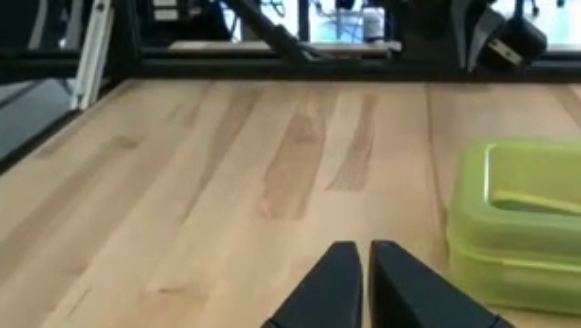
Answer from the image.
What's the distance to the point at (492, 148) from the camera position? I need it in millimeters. 453 mm from the camera.
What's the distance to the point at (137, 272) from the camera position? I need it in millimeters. 418 mm from the camera.
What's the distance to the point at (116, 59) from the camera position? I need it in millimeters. 784 mm from the camera.
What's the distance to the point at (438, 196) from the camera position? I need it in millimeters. 479 mm from the camera.
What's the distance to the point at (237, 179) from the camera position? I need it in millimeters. 534 mm from the camera.
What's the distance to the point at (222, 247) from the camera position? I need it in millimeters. 439 mm from the camera.
